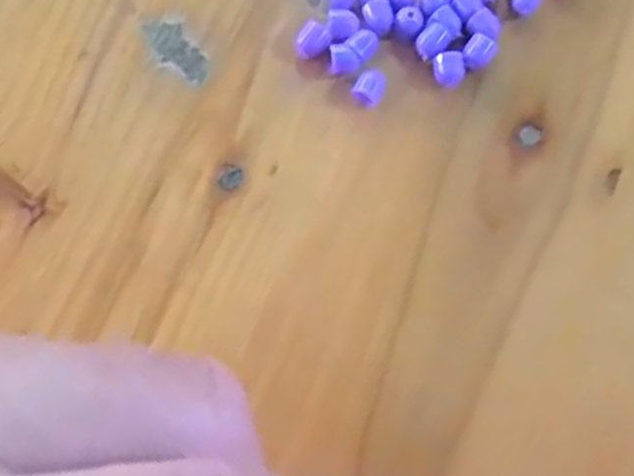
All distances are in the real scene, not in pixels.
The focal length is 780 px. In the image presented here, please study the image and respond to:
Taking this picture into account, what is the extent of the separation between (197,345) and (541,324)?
0.299 feet

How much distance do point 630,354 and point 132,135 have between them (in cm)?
14.7

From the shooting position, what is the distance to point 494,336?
0.679 feet

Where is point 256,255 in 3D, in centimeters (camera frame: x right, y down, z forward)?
(-1.6, 0.5, 21.0)

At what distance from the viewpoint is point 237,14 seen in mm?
225

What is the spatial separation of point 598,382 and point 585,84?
0.084 m

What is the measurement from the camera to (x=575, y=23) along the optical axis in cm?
22.8

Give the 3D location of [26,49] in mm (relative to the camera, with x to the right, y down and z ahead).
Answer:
(-83, -54, 221)

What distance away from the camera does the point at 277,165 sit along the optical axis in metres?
0.215

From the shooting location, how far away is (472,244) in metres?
0.212

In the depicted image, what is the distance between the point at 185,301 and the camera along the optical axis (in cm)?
20.7

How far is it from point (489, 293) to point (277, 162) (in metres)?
0.067

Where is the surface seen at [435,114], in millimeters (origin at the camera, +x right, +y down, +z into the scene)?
(34, -35, 220)

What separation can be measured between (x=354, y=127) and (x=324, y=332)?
0.058m

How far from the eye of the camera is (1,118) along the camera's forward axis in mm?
216

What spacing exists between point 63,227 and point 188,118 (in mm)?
45

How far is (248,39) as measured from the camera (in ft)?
0.736

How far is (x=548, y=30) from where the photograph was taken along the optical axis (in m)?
0.227
